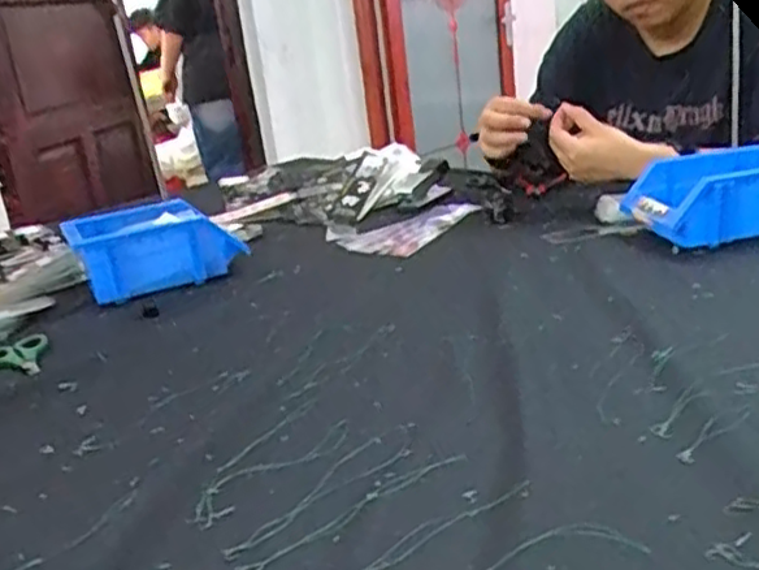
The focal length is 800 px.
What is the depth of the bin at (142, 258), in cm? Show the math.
Edges: (88, 282), (248, 245)
Actual span ≈ 19.2 cm
Span in pixels = √((248 − 88)² + (282 − 245)²) = 164 px
Distance from the camera = focal length × actual span / span in pixels = 800 × 19.2 / 164 = 93.7 cm
